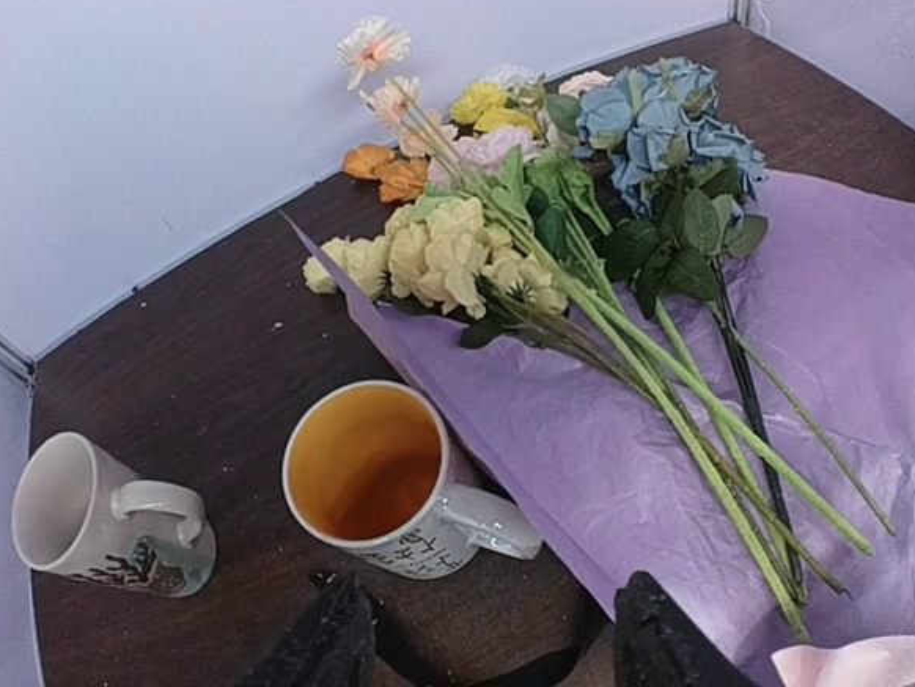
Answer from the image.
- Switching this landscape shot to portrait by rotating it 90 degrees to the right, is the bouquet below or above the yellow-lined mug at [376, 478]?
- Below.
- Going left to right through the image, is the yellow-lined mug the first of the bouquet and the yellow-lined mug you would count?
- Yes.
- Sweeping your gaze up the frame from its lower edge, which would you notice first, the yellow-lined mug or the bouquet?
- The yellow-lined mug.
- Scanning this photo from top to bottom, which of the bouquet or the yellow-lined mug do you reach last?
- The yellow-lined mug.
